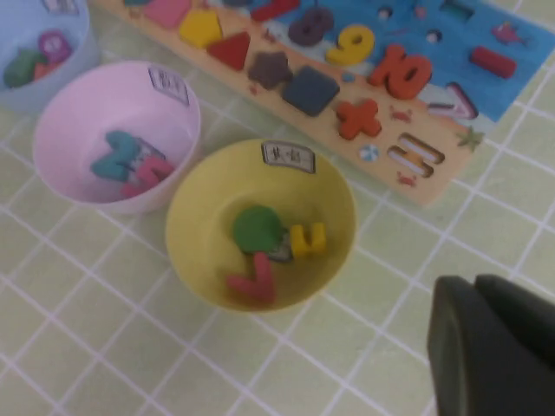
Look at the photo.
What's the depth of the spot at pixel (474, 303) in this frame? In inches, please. The camera sees the spot at pixel (474, 303) at a depth of 3.6 inches.
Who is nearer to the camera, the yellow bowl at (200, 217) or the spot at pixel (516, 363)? For the yellow bowl at (200, 217) versus the spot at pixel (516, 363), closer to the camera is the spot at pixel (516, 363).
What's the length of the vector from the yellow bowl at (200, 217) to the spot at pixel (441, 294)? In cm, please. The actual distance between the yellow bowl at (200, 217) and the spot at pixel (441, 294) is close to 26.8 centimeters.
